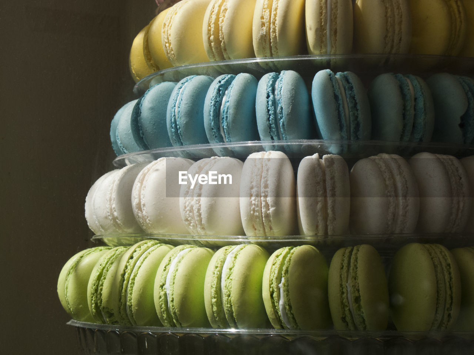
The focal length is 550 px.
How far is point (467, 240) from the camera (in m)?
0.289
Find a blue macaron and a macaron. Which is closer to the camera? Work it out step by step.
Blue macaron: pixel (231, 111), depth ~ 31.0 cm
Macaron: pixel (423, 288), depth ~ 26.9 cm
Compare the depths: 26.9 < 31.0
Closer to the camera: macaron
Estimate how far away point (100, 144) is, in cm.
38.2
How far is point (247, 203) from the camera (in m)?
0.290
